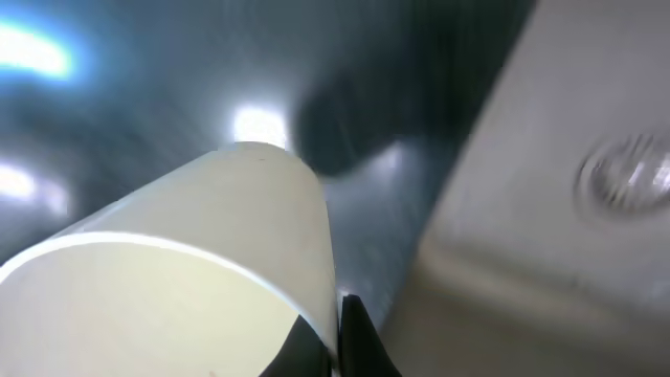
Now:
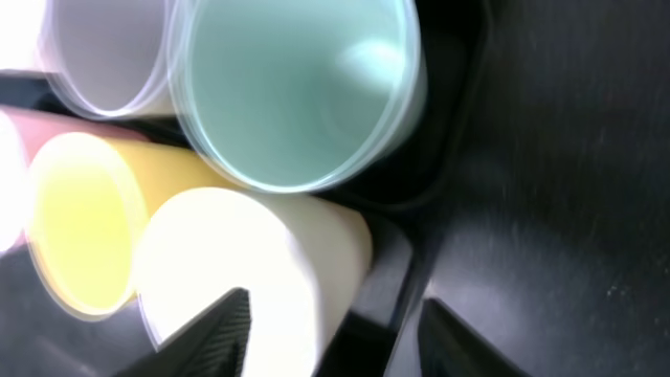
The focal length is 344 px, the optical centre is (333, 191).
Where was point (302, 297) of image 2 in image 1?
moved
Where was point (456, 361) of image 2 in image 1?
on the gripper
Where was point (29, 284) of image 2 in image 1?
out of view
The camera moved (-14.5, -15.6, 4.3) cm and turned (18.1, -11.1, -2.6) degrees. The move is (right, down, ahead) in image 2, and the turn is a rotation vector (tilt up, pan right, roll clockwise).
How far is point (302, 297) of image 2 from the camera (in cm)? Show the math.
Match in image 1: it moved, so can't triangulate
Estimated depth ≈ 9.5 cm
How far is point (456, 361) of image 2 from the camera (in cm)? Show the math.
Match in image 1: it moves with the camera, so can't triangulate
Estimated depth ≈ 7.3 cm
